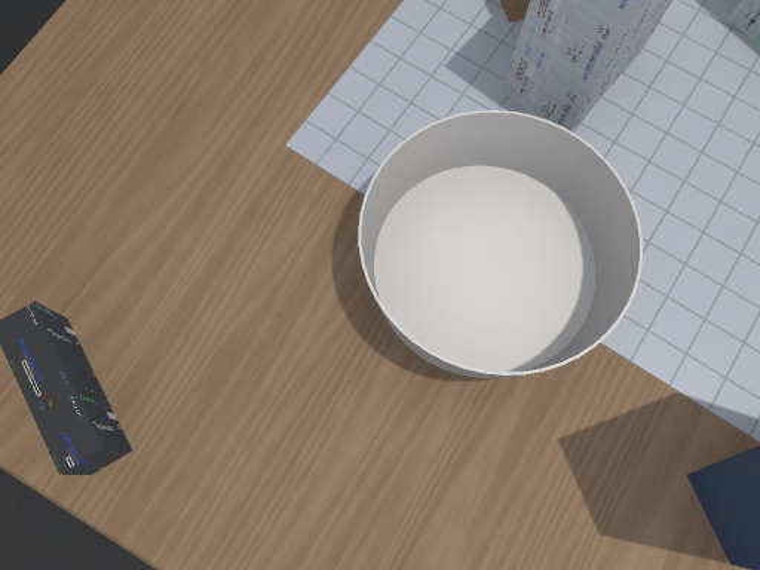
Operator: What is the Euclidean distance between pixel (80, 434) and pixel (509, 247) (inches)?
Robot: 9.2
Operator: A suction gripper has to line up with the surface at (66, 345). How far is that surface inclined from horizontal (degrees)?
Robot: 90
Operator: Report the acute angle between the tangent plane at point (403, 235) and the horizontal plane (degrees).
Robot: 0
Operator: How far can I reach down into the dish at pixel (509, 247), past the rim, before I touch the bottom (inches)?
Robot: 1.8
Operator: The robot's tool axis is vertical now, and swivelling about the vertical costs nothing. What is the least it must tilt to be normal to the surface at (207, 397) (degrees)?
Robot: 0
